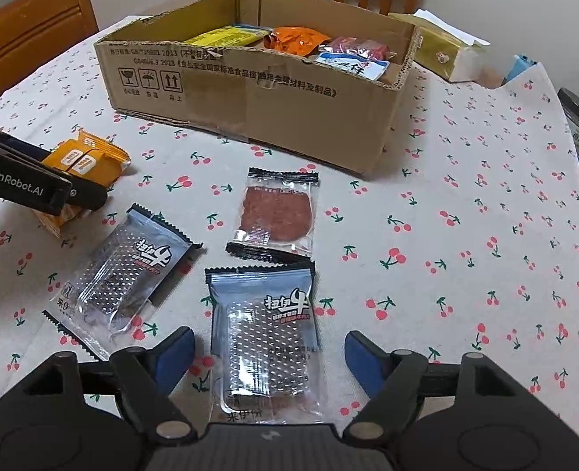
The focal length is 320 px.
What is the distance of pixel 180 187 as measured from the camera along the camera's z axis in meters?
0.217

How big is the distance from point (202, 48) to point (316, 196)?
0.131 meters

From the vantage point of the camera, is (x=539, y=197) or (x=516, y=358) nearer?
(x=516, y=358)

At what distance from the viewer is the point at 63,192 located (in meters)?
0.141

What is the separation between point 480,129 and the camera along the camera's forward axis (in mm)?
311

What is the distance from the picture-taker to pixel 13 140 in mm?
173

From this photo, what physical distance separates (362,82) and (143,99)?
0.185 meters

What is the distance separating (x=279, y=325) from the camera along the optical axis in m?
0.140

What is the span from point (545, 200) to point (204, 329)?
32.8cm

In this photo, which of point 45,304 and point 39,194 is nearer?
point 39,194

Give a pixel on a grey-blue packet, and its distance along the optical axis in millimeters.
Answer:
[267, 332], 138 millimeters

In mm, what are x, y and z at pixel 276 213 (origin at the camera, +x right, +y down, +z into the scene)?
(-8, -14, 203)

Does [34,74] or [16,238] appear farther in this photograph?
[34,74]

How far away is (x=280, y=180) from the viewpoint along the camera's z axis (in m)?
0.223

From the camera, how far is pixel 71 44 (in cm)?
46.0

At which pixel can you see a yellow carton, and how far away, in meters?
(444,53), 0.355 meters

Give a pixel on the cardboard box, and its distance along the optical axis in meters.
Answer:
[256, 104], 0.216 meters

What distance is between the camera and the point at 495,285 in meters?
0.189

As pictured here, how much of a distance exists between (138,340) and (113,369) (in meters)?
0.083

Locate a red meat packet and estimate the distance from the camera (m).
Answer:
(275, 211), 0.204 m

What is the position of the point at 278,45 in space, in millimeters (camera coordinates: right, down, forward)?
(-9, -208, 313)
